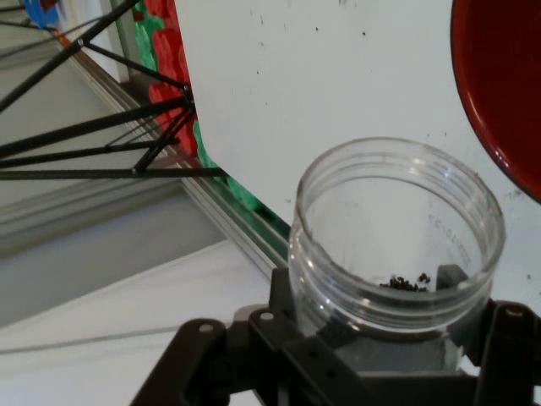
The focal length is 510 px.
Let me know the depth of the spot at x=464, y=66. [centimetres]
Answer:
The depth is 25.2 centimetres.
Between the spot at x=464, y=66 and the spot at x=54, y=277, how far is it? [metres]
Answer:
It's about 0.889 metres.
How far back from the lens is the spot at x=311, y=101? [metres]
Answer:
That's 0.511 metres.
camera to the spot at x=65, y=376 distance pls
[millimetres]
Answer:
It's roughly 752 millimetres from the lens.
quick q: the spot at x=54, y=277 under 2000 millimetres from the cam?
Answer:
Yes
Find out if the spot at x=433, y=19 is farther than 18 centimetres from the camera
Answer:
Yes
